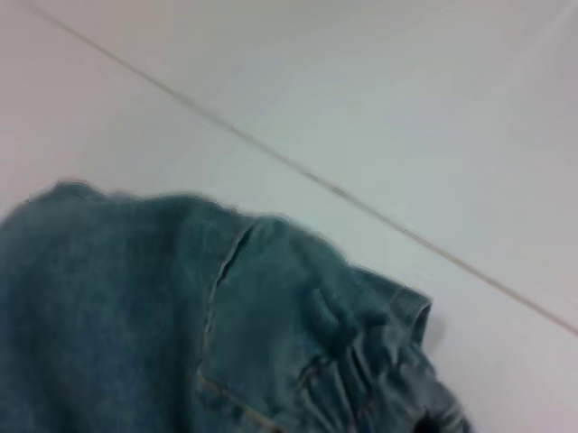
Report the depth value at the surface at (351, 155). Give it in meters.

0.409

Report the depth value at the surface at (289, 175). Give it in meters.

0.382

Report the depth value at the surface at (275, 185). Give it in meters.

0.373

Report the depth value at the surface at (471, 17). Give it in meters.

0.597

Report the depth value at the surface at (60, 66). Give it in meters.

0.415

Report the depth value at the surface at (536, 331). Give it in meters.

0.333

